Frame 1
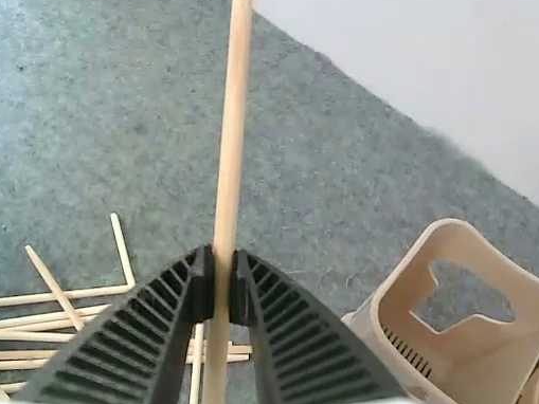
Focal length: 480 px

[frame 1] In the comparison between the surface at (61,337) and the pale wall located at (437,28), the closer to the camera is the surface at (61,337).
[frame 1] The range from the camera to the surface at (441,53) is 42.0cm.
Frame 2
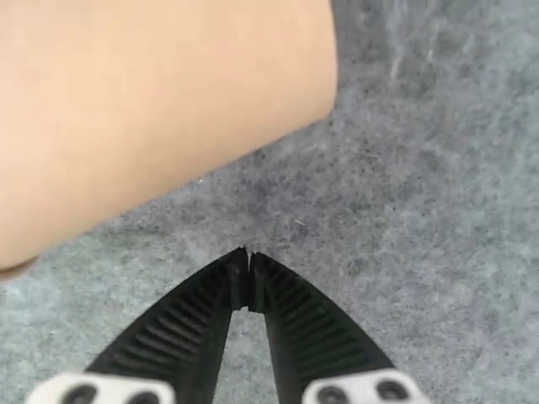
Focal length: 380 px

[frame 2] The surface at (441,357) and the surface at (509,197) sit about 6.7cm from each other.
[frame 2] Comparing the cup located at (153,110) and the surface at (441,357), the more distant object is the surface at (441,357).
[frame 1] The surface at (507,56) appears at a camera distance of 38.3cm.
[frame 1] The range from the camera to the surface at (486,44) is 38.7cm.
